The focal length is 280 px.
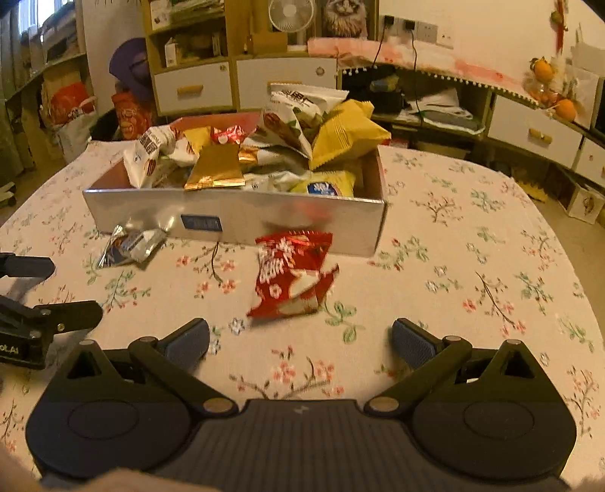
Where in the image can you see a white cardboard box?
(264, 219)

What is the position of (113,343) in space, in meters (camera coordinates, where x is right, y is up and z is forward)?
(-0.115, -0.052, 0.140)

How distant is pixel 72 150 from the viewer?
113.3 centimetres

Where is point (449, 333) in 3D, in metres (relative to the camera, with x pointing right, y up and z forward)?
(0.089, -0.045, 0.147)

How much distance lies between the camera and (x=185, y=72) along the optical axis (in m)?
0.863

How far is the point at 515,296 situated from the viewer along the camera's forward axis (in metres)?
0.163

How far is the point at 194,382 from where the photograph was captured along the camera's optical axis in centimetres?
6.4

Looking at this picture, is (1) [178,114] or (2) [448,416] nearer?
(2) [448,416]

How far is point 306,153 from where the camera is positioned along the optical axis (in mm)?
218

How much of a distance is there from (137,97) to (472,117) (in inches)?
55.18

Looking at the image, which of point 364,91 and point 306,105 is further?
point 364,91

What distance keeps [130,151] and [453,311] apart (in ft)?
0.925

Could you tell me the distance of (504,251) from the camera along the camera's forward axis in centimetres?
19.8

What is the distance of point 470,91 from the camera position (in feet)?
2.511

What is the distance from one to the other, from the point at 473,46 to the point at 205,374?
1.376 m

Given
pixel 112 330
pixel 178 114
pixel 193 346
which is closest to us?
pixel 193 346

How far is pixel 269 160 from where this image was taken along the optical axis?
237 mm

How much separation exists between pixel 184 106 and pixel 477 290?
1.196 m

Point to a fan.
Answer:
(291,11)

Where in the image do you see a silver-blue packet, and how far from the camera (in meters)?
(130, 244), 0.181 meters

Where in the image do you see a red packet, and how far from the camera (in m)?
(291, 274), 0.140 m
